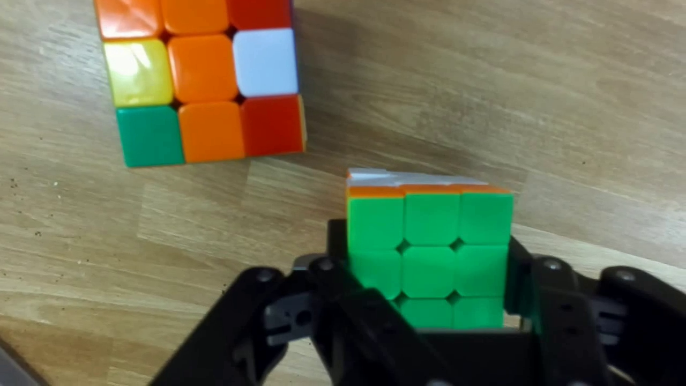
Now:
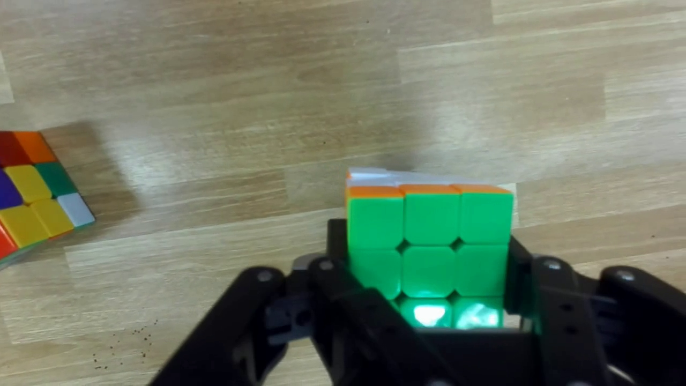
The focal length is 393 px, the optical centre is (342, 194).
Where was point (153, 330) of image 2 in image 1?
hidden
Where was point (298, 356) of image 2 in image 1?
hidden
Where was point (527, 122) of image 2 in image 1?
out of view
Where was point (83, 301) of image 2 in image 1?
[243, 222]
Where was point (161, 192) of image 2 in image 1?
[390, 138]
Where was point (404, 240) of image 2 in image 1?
moved
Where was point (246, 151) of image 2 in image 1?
[502, 132]
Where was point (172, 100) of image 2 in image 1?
[458, 42]
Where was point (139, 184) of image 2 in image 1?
[372, 119]
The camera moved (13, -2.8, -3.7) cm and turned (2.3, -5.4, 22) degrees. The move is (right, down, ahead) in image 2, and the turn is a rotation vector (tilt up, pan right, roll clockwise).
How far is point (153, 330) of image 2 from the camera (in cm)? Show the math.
Same point in image 1: hidden, so can't triangulate
Estimated depth ≈ 23.5 cm
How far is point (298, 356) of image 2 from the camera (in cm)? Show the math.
Same point in image 1: hidden, so can't triangulate
Estimated depth ≈ 24.4 cm
